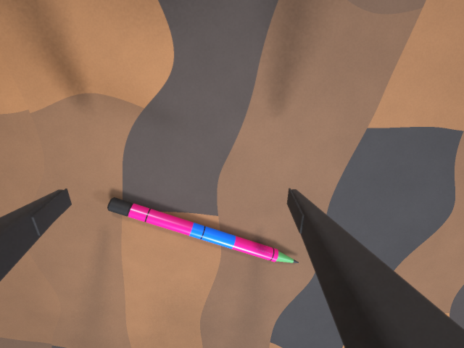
Q: Aligning with the pen. Lateral correction? Vertical correction? Use a full sentence.
A: Lining the jaws up with the pen requires a translation of 1 millimetre right and 41 millimetres down.
Q: In this picture, how far from the camera is the pen? Use a full sentence.
A: The camera sees the pen at a depth of 148 millimetres.
Q: If the gripper were to line up with the surface at x=256, y=172, would it shift left or right? Use a full sentence.
A: The lateral correction needed for the surface at x=256, y=172 is to the right.
Q: how far the surface at x=156, y=126 from gripper fingers
Use a full sentence.
A: The surface at x=156, y=126 is located 46 millimetres from the end effector's fingertips.
Q: Move the end effector until it points at the surface at x=142, y=144 — how far in each direction, sideways and vertical? Use a full sentence.
A: Centering the claw on the surface at x=142, y=144 means moving it 25 millimetres left and 10 millimetres up.
